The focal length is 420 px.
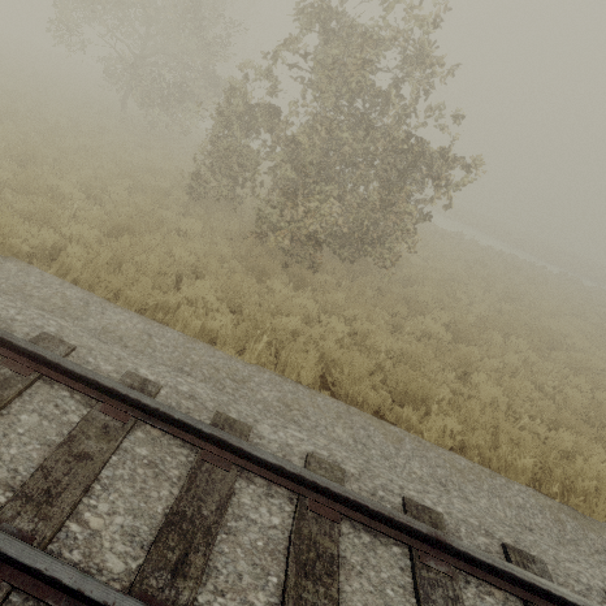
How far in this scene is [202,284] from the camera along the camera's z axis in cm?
750

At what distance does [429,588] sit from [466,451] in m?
3.40

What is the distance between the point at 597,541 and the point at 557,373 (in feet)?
20.2

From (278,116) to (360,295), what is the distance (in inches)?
208

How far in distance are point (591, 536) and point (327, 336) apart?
14.0 ft

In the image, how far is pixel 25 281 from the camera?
17.3 ft

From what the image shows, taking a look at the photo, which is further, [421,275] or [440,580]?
[421,275]

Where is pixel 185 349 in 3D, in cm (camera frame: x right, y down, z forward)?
(-157, 59, 547)

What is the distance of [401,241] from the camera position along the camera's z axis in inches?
461

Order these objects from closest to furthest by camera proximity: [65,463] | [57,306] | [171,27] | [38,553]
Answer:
1. [38,553]
2. [65,463]
3. [57,306]
4. [171,27]

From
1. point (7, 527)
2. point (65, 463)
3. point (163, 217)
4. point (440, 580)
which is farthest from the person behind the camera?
point (163, 217)

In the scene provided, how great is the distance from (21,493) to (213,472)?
1.48 m

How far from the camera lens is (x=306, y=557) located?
351 cm

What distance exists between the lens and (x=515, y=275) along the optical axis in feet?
71.2

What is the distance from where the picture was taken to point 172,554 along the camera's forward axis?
306 cm

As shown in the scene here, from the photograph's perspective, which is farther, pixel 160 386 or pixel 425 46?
pixel 425 46

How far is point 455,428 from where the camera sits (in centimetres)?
663

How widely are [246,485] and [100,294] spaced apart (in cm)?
354

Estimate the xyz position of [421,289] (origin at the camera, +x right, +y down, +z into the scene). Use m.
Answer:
(3.43, -0.47, 12.63)

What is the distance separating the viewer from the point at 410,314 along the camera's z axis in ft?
37.2

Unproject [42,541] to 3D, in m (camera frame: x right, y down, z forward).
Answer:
(-1.71, 1.55, 2.75)

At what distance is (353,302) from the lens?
10230 mm

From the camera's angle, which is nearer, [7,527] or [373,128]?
[7,527]
